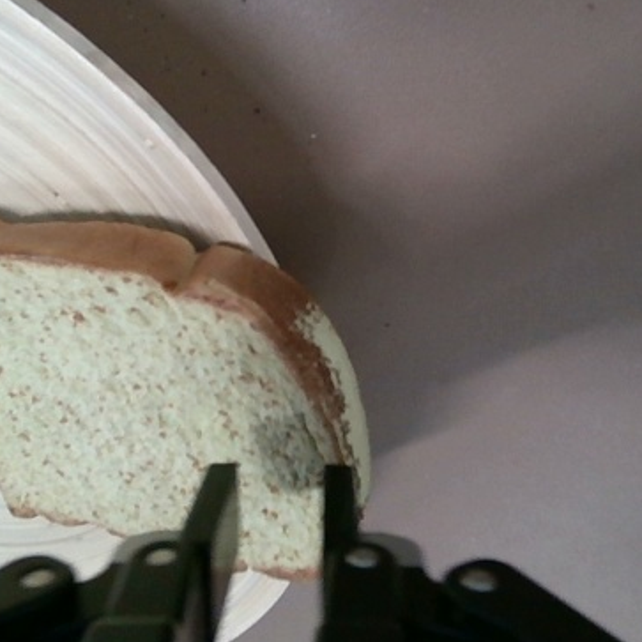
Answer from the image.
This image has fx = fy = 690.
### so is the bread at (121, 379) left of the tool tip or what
yes

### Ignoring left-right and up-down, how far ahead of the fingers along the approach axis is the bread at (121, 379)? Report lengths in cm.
To be level with the bread at (121, 379), the gripper must still advance 1.7 cm.

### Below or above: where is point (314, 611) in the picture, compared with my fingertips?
Point (314, 611) appears below the fingertips in the picture.

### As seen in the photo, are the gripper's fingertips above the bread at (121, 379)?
No.

